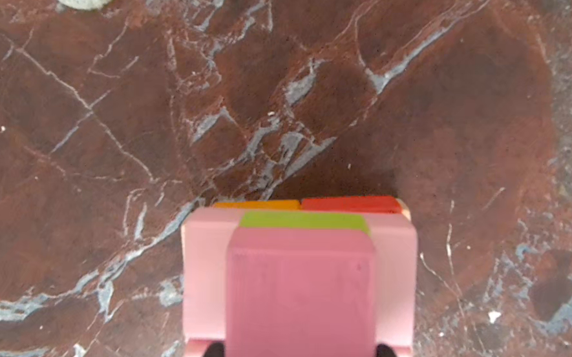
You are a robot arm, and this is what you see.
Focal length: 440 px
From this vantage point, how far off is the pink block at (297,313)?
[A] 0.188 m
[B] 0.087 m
[B] 0.087 m
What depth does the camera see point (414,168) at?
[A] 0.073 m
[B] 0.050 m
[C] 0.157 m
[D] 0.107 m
[C] 0.157 m
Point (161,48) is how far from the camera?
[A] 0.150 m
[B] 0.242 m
[A] 0.150 m
